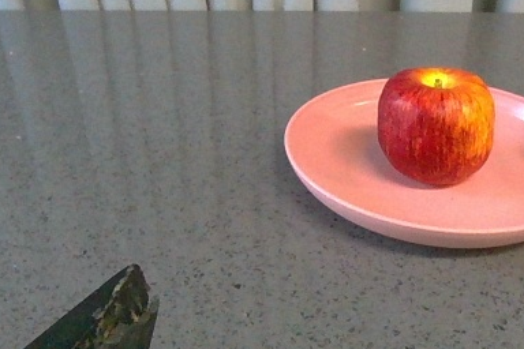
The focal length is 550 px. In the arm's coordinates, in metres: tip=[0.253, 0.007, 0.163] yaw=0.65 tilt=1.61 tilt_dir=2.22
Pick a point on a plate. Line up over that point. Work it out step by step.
Plate: at (344, 165)
Where the gripper would land: below the picture
Gap right in the picture ≈ 0.011 m
Gap up in the picture ≈ 0.230 m
Picture right, in the arm's axes = (cos(yaw), sin(yaw)) = (cos(0.65), sin(0.65)) = (0.796, 0.605)
Picture up, in the arm's axes = (-sin(yaw), cos(yaw)) = (-0.605, 0.796)
Move = gap right × picture right + gap up × picture up = 0.011 × (0.796, 0.605) + 0.230 × (-0.605, 0.796) = (-0.130, 0.190) m
Target = tip + move = (0.253, 0.007) + (-0.130, 0.190) = (0.123, 0.197) m
Length of the move = √((-0.130)² + 0.190²) = 0.230 m
Lined up already (within 0.02 m)? 0.230 ≥ 0.02, so no
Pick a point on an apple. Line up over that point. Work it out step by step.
Apple: at (434, 126)
Where the gripper would land: below the picture
Gap right in the picture ≈ 0.056 m
Gap up in the picture ≈ 0.190 m
Picture right, in the arm's axes = (cos(yaw), sin(yaw)) = (cos(0.65), sin(0.65)) = (0.796, 0.605)
Picture up, in the arm's axes = (-sin(yaw), cos(yaw)) = (-0.605, 0.796)
Move = gap right × picture right + gap up × picture up = 0.056 × (0.796, 0.605) + 0.190 × (-0.605, 0.796) = (-0.070, 0.185) m
Target = tip + move = (0.253, 0.007) + (-0.070, 0.185) = (0.183, 0.192) m
Length of the move = √((-0.070)² + 0.185²) = 0.198 m
Lined up already (within 0.02 m)? 0.198 ≥ 0.02, so no
